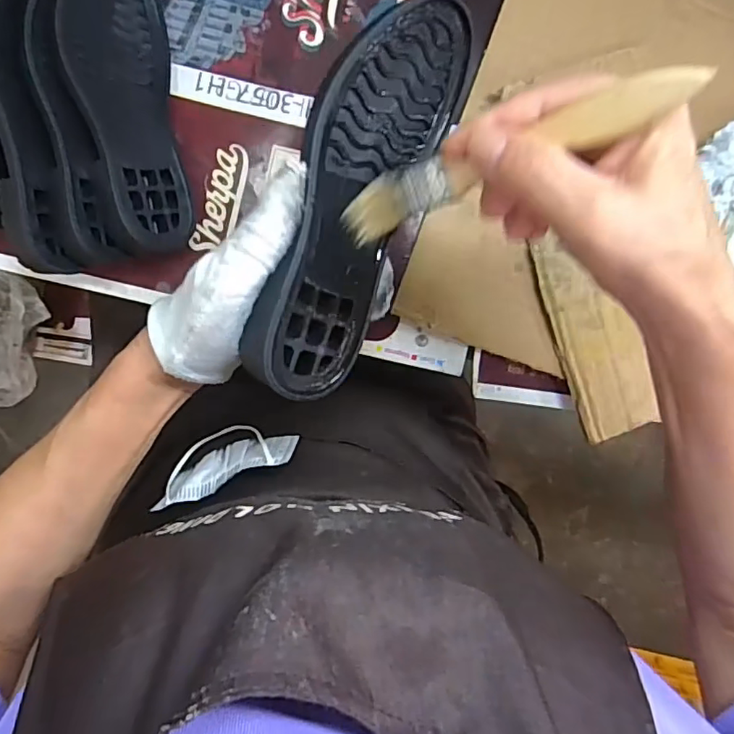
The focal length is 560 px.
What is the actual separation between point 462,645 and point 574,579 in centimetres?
133.9

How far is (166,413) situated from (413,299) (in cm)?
18.5

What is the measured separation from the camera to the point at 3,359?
918mm

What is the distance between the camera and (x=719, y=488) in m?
0.274

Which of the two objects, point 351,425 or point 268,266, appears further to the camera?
point 351,425

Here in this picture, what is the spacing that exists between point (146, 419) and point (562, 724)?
0.729 ft

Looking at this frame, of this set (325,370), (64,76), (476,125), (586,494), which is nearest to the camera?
(476,125)

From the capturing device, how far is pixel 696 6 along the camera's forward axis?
1.316 ft

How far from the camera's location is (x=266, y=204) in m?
0.224

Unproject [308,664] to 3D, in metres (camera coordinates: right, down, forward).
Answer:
(-0.017, 0.086, 0.164)

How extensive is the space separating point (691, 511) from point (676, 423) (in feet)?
0.168

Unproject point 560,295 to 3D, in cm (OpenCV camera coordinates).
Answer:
(13.6, -5.1, 39.5)

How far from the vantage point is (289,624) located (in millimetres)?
170

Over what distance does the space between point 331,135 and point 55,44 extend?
20.5cm

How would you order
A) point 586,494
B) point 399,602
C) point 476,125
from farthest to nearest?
point 586,494 > point 476,125 > point 399,602

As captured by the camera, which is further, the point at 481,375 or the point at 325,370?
the point at 481,375

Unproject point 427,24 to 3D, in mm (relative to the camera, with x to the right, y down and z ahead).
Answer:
(28, -160, 255)

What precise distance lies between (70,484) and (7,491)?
30 millimetres

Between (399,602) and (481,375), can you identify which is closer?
(399,602)

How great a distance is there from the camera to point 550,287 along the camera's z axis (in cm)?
39.4

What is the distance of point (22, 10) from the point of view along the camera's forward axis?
307 millimetres

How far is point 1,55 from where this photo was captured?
30.3cm

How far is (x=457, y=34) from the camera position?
26.6 centimetres
